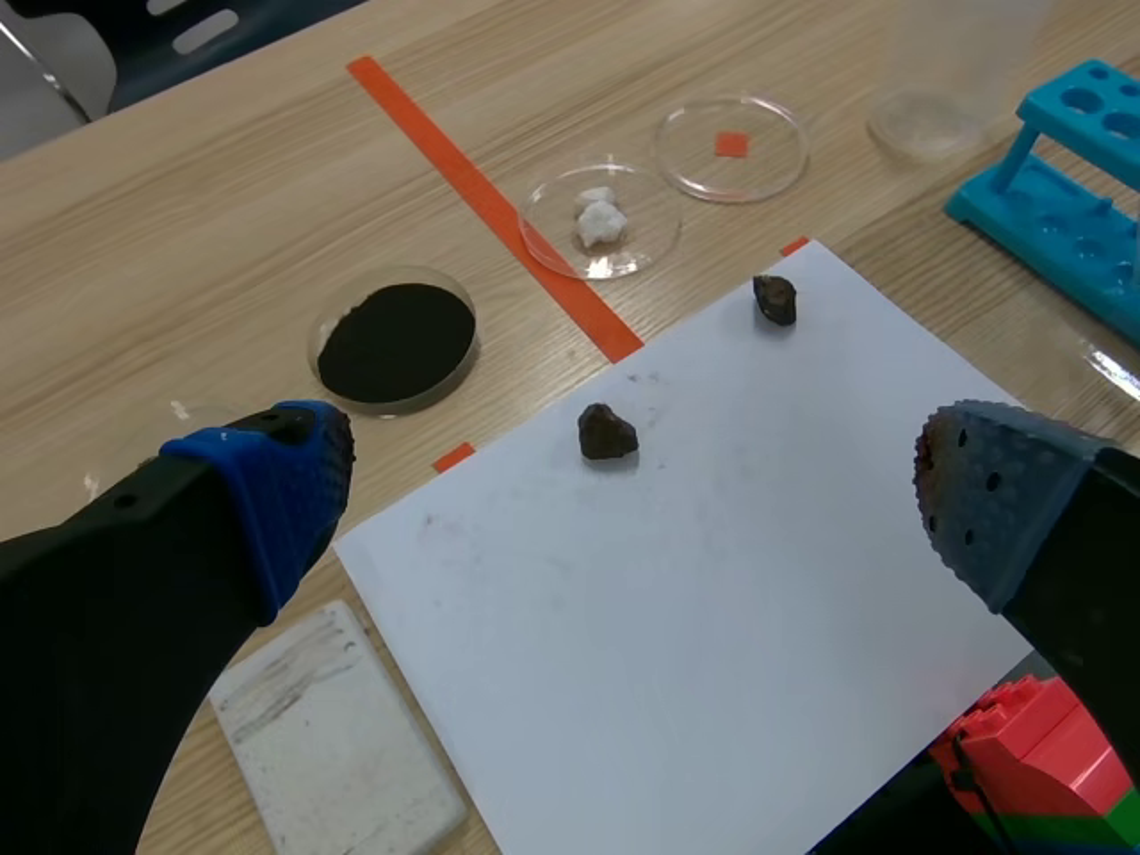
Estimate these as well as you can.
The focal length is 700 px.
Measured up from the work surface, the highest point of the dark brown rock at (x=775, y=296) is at 1.9 cm.
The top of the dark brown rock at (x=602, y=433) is 1.8 cm above the work surface.
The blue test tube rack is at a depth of 36.4 cm.
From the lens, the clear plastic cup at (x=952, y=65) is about 38.5 cm away.
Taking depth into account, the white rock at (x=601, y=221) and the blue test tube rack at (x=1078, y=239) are 25.2 cm apart.
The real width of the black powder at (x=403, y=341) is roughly 8.1 cm.
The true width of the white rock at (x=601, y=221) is 2.7 cm.
